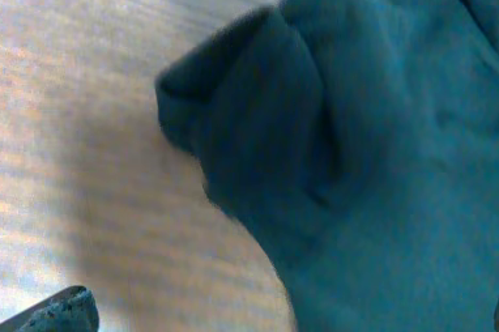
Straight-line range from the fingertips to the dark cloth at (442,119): 0.166 meters.
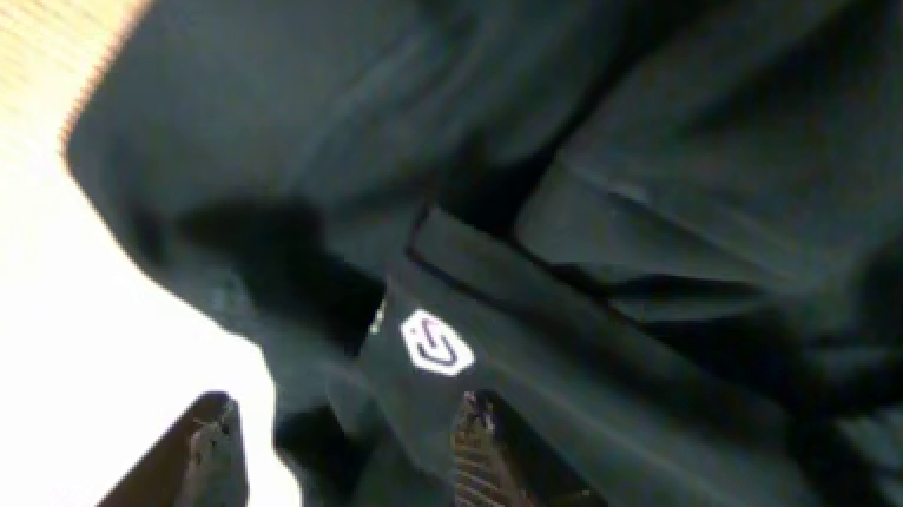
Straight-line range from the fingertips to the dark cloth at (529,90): 0.129 meters.
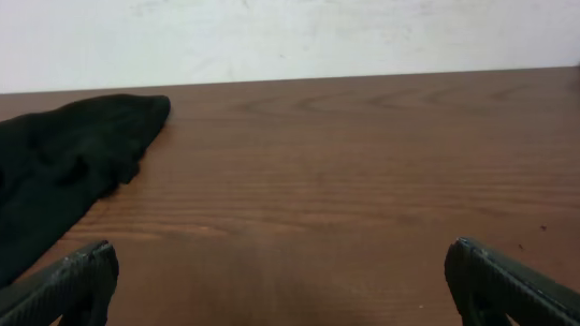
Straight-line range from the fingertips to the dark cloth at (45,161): 0.381 meters.
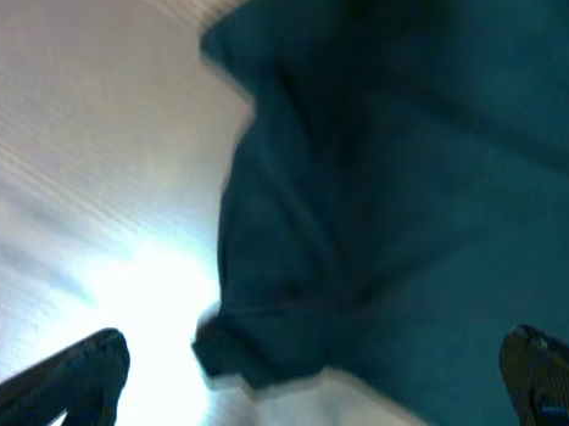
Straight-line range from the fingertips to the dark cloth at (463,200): 0.312 meters.
